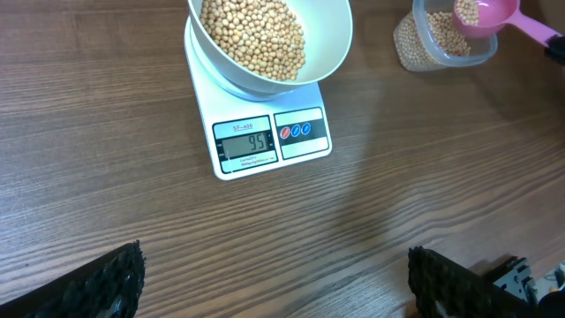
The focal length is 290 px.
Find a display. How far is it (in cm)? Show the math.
Pixel: (250, 144)
Opposite edges: (223, 149), (266, 140)
Size in the image = sqrt((266 - 223)^2 + (149 - 140)^2) = 44 px
Physical size ≈ 5.0 cm
Distance from the camera = focal length * physical size / size in the image = 290 * 5.0 / 44 = 33.0 cm
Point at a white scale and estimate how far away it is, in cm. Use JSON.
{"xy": [267, 132], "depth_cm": 32.8}
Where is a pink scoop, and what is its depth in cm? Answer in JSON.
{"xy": [497, 17], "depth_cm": 37.7}
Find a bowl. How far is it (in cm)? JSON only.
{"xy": [324, 18], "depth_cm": 32.1}
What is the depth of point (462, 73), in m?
0.53
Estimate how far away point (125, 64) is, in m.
0.30
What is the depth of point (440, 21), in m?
0.46
